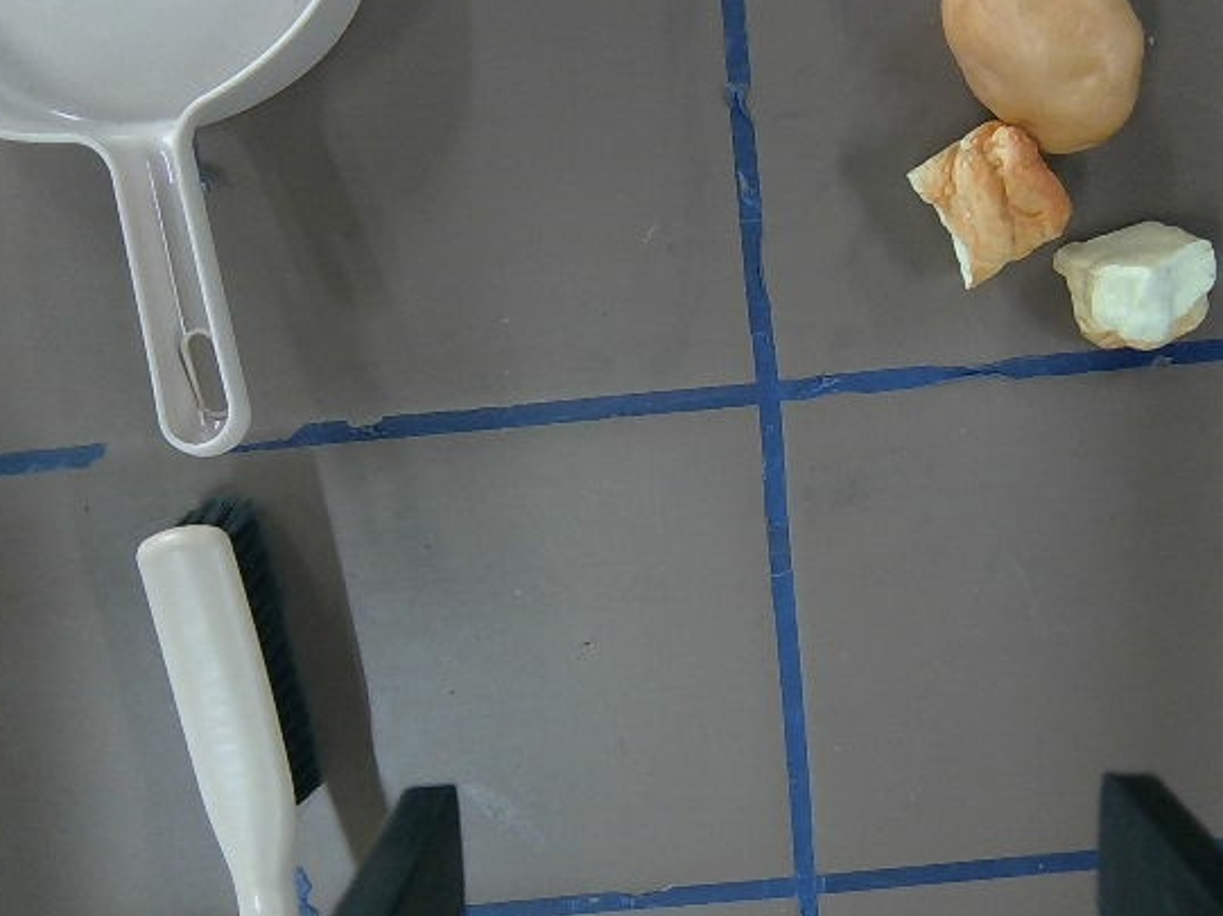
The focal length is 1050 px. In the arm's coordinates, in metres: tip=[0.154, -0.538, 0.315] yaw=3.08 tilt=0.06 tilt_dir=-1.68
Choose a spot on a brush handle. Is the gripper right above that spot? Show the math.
Brush handle: at (188, 566)
Spot straight below the gripper: (724, 521)
Error right in the image ≈ -0.224 m
Error up in the image ≈ -0.006 m
Image right, in the arm's axes = (cos(yaw), sin(yaw)) = (cos(3.08), sin(3.08)) = (-0.998, 0.062)
Image up, in the arm's axes = (-sin(yaw), cos(yaw)) = (-0.062, -0.998)
Move = error right · image right + error up · image up = -0.224 · (-0.998, 0.062) + (-0.006) · (-0.062, -0.998) = (0.224, -0.008) m
New position = tip + move = (0.154, -0.538) + (0.224, -0.008) = (0.378, -0.546) m
Length of the move = √(0.224² + (-0.008)²) = 0.224 m
Lined up (within 0.02 m)? 0.224 ≥ 0.02, so no
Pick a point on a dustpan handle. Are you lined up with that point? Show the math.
Dustpan handle: at (195, 367)
Spot straight below the gripper: (724, 521)
Error right in the image ≈ -0.208 m
Error up in the image ≈ 0.075 m
Image right, in the arm's axes = (cos(yaw), sin(yaw)) = (cos(3.08), sin(3.08)) = (-0.998, 0.062)
Image up, in the arm's axes = (-sin(yaw), cos(yaw)) = (-0.062, -0.998)
Move = error right · image right + error up · image up = -0.208 · (-0.998, 0.062) + 0.075 · (-0.062, -0.998) = (0.203, -0.088) m
New position = tip + move = (0.154, -0.538) + (0.203, -0.088) = (0.357, -0.626) m
Length of the move = √(0.203² + (-0.088)²) = 0.221 m
Lined up (within 0.02 m)? 0.221 ≥ 0.02, so no
